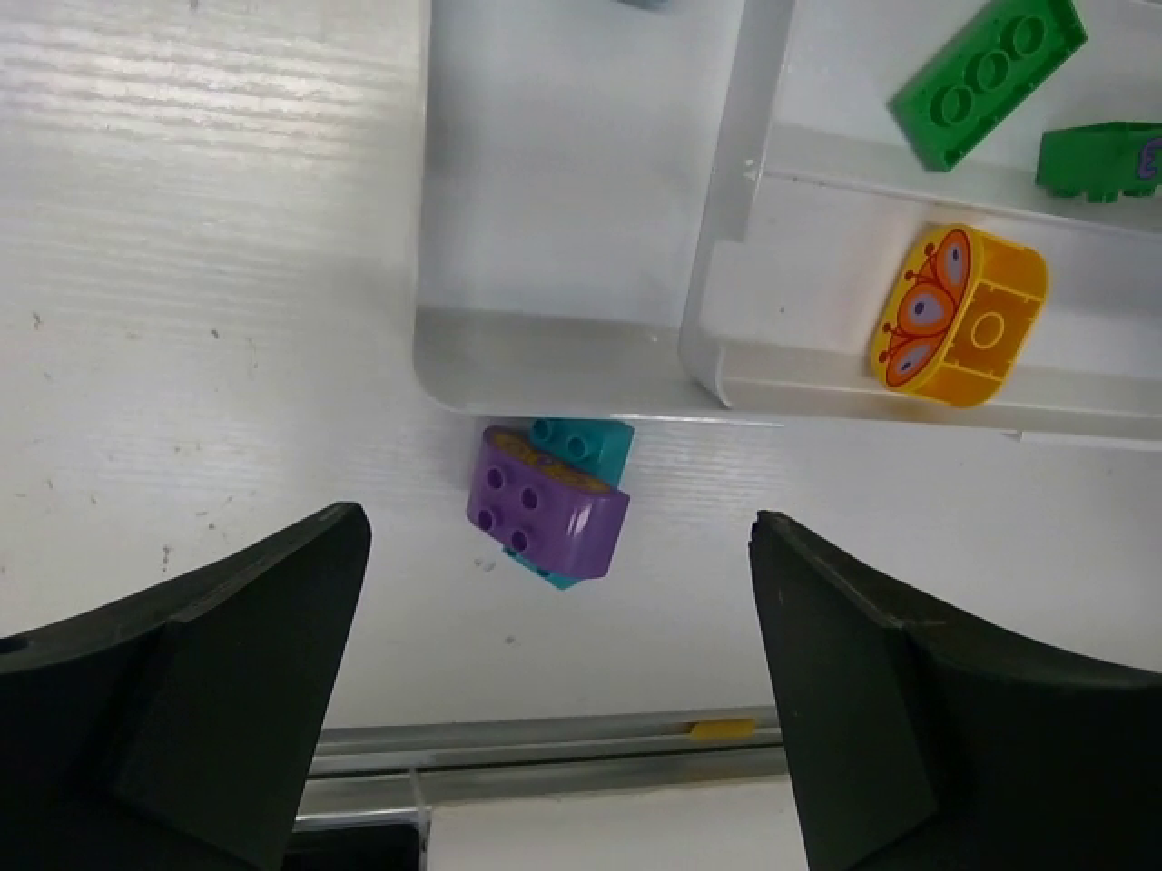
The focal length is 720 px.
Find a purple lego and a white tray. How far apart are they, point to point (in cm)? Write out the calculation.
Purple lego: at (547, 508), depth: about 23.8 cm
White tray: at (574, 109), depth: about 23.2 cm
Difference across the image: about 13.1 cm
Depth difference = 23.8 - 23.2 = 0.6 cm
Total distance = sqrt(difference across the image^2 + depth difference^2) = sqrt(13.1^2 + 0.6^2) = 13.1 cm
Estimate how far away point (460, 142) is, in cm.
22.8
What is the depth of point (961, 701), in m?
0.067
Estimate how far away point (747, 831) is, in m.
0.385
